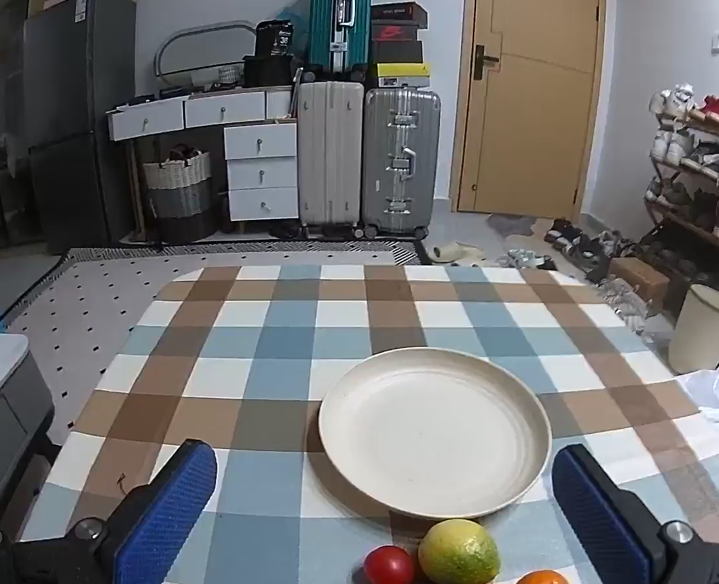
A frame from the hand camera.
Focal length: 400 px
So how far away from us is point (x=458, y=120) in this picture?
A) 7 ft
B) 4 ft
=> A
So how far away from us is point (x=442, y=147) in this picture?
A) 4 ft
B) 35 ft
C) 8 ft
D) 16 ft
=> C
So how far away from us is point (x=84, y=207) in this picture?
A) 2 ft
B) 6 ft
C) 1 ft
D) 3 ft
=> B
